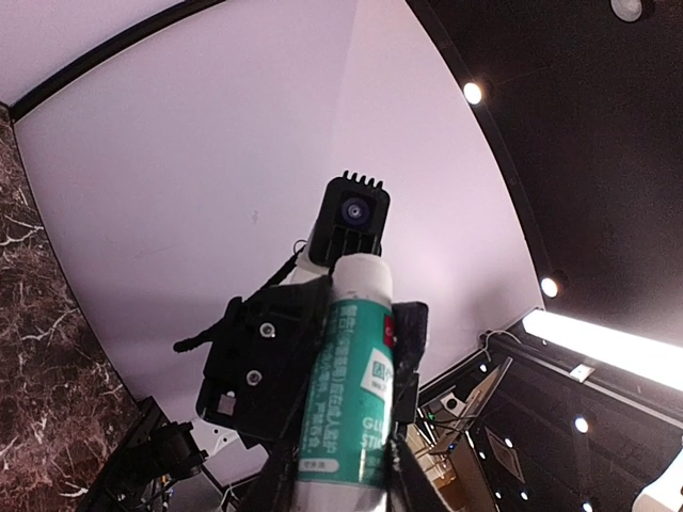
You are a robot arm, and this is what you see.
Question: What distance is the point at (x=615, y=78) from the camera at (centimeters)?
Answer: 124.9 cm

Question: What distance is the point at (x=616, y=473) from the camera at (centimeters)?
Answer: 235.8 cm

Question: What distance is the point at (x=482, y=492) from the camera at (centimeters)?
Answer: 477.4 cm

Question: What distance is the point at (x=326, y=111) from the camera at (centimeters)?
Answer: 72.3 cm

